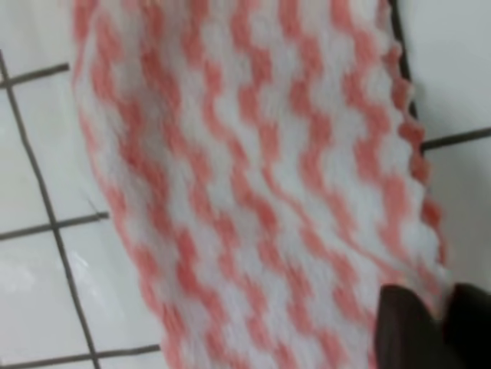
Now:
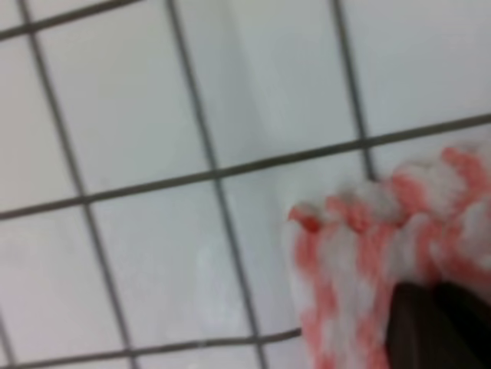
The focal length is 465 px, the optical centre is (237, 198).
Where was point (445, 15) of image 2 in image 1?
out of view
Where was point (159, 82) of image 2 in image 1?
out of view
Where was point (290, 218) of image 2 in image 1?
out of view
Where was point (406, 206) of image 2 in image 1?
out of view
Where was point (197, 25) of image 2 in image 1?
out of view
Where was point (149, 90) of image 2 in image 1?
out of view
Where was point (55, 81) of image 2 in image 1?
out of view
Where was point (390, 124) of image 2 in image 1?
out of view
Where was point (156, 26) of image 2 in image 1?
out of view
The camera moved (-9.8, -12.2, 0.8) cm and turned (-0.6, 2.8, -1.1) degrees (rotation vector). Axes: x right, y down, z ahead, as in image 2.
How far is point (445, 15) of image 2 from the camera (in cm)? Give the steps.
Same point in image 1: out of view, so can't triangulate
Estimated depth ~ 10.7 cm
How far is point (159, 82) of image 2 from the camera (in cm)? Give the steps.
Same point in image 1: out of view, so can't triangulate
Estimated depth ~ 12.0 cm
